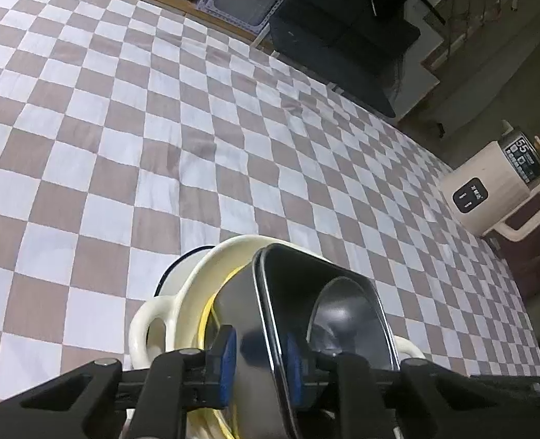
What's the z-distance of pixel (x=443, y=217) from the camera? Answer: Approx. 67cm.
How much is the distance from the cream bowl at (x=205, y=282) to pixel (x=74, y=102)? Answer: Approx. 23cm.
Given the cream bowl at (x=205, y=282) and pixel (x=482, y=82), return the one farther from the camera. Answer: Pixel (x=482, y=82).
